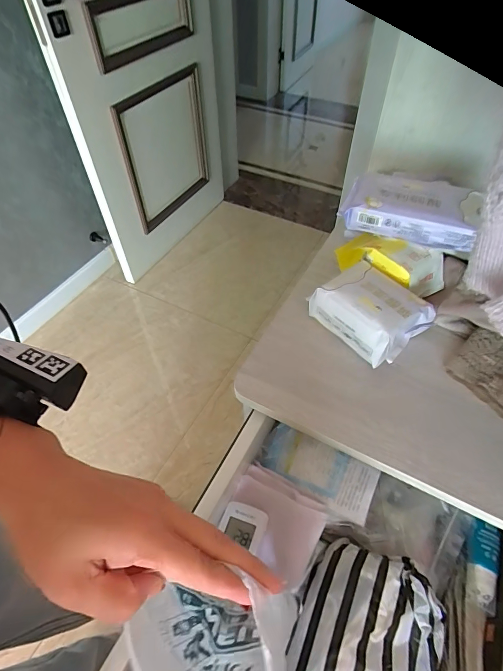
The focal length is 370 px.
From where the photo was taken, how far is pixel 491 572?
40.6cm

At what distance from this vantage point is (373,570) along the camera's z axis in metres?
0.364

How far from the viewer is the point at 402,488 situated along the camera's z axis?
436 mm

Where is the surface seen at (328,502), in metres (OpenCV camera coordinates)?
(0.086, 0.187, 0.418)

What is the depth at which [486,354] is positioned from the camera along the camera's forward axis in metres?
0.446

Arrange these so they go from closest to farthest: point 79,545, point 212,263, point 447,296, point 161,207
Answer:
point 79,545 < point 447,296 < point 161,207 < point 212,263

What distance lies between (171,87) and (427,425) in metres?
1.477

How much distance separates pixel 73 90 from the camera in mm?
1134

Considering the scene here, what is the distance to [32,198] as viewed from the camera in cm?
139.6

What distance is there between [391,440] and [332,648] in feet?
0.630

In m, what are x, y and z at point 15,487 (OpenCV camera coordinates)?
(-0.129, 0.083, 0.205)

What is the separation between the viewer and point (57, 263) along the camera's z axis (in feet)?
5.008

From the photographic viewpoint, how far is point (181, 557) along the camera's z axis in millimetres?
199

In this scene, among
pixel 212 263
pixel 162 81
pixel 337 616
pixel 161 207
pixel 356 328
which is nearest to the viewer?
pixel 337 616

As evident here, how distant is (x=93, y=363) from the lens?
4.612ft

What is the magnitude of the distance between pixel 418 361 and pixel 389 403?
7.2 cm

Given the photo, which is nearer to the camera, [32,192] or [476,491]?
[476,491]

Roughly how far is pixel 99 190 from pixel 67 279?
385 mm

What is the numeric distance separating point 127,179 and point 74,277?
0.476m

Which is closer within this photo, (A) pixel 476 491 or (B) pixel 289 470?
(A) pixel 476 491

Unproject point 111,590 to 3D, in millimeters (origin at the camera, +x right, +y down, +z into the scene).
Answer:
(-74, 135, 198)

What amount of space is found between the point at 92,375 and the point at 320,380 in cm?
113.9

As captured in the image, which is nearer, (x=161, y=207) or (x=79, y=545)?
(x=79, y=545)
